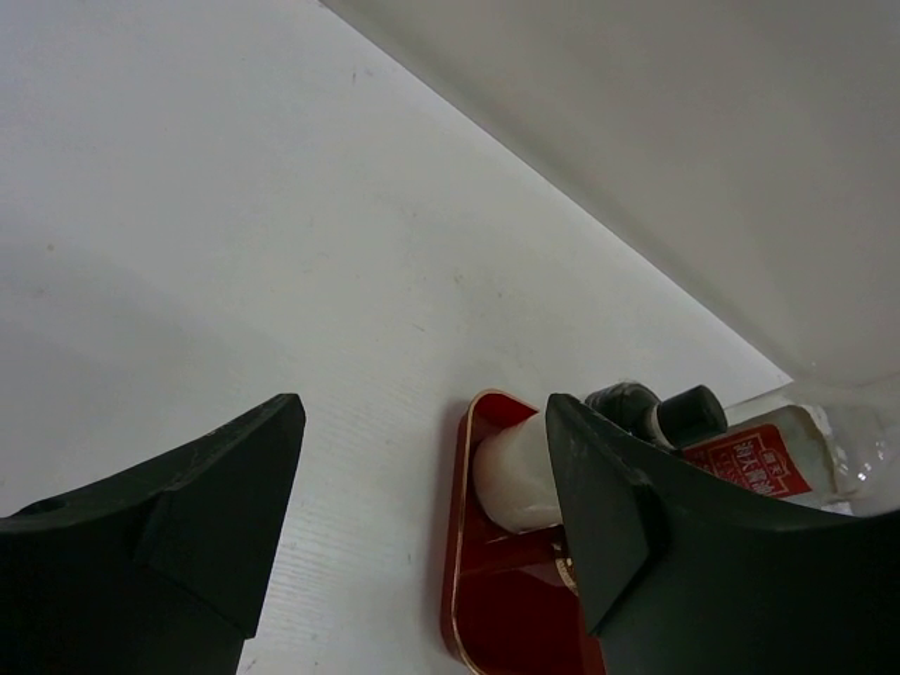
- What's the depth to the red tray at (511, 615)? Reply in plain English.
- Estimated at 31.5 centimeters.
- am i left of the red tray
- yep
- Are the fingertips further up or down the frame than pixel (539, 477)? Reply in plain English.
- In the frame, the fingertips appear further up.
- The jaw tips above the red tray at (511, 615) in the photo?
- Yep.
